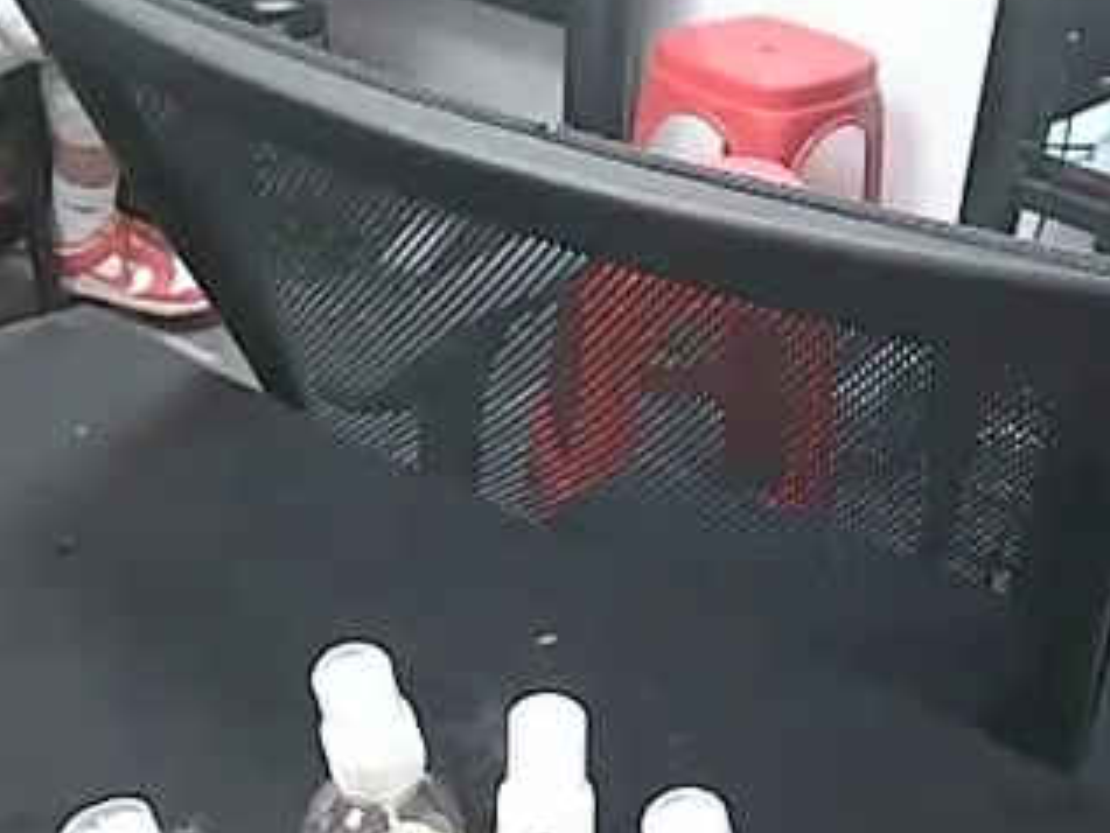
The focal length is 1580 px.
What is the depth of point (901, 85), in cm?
193.4
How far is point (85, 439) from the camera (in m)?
0.653
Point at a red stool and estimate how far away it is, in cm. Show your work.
Location: (761, 110)
Endpoints: (650, 66), (882, 121)
Apparent size = √((882 − 650)² + (121 − 66)²) = 238 px
Real size ≈ 28.4 cm
Distance from the camera = focal length × real size / apparent size = 1580 × 28.4 / 238 = 188.5 cm
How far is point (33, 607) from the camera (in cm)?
57.0
